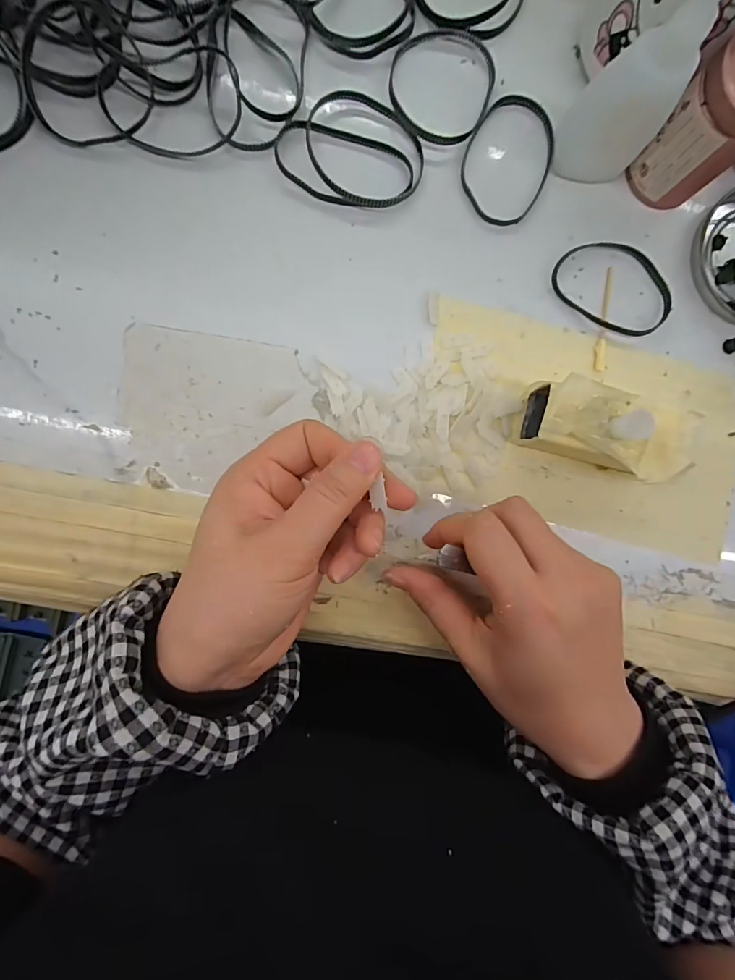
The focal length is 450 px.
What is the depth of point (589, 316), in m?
0.251
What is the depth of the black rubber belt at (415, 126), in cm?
24.0
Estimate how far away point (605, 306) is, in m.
0.254
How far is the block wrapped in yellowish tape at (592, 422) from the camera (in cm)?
23.9
